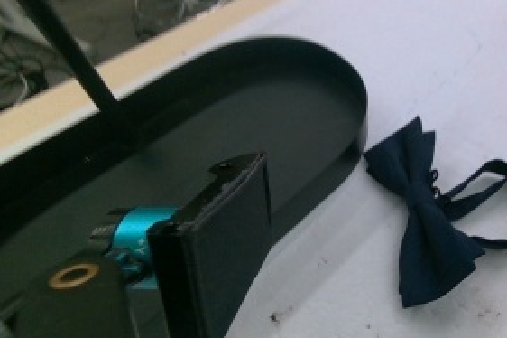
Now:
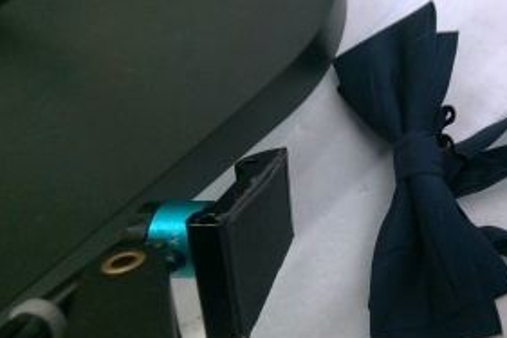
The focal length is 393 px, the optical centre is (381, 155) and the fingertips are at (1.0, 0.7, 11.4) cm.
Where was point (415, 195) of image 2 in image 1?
[421, 215]
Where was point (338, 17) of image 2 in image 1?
[364, 130]
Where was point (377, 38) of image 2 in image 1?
[389, 139]
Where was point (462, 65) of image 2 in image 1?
[440, 153]
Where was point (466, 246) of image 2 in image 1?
[454, 238]
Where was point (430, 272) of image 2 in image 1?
[434, 252]
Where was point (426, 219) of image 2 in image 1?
[429, 227]
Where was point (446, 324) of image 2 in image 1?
[443, 280]
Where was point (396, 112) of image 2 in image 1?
[404, 174]
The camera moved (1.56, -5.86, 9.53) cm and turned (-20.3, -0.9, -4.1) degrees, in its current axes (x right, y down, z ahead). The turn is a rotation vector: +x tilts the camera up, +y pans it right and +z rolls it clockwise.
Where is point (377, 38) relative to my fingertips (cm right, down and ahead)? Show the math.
In image 1: (389, 139)
Lens distortion: small
Without the rotation = (389, 139) rotated by (20.3, 0.9, 4.1) degrees = (403, -8)
Parallax in y = -8 - 38 = -46 px
Pixels from centre = -8 - 155 = -163 px
Depth = (focal length * move down - pixels from centre * move ahead) / parallax = (393 * (-5.86) - (-163) * 9.53) / (-46) = (-2302.98 - (-1553.39)) / (-46) = -749.59 / (-46) = 16.3 cm
Right of the camera = (x - centre x) * depth / focal length = (377 - 381) * 16.3 / 393 = -0.2 cm
Down from the camera = (y - centre y) * depth / focal length = (38 - 155) * 16.3 / 393 = -4.9 cm
From the fingertips = (right, down, depth) - fingertips = (-0.2, -4.9, 16.3) - (1.0, 0.7, 11.4) = (-1.2, -5.6, 4.9) cm
Is that point where the fingertips would close? no
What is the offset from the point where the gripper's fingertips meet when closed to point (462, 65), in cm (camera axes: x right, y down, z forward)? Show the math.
In image 1: (440, 153)
Lens distortion: small
Without the rotation = (440, 153) rotated by (20.3, 0.9, 4.1) degrees = (456, 12)
Parallax in y = 12 - 65 = -53 px
Pixels from centre = 12 - 155 = -143 px
Depth = (focal length * move down - pixels from centre * move ahead) / parallax = (393 * (-5.86) - (-143) * 9.53) / (-53) = (-2302.98 - (-1362.79)) / (-53) = -940.19 / (-53) = 17.7 cm
Right of the camera = (x - centre x) * depth / focal length = (462 - 381) * 17.7 / 393 = 3.6 cm
Down from the camera = (y - centre y) * depth / focal length = (65 - 155) * 17.7 / 393 = -4.1 cm
From the fingertips = (right, down, depth) - fingertips = (3.6, -4.1, 17.7) - (1.0, 0.7, 11.4) = (2.6, -4.8, 6.3) cm
Is that point where the fingertips would close? no
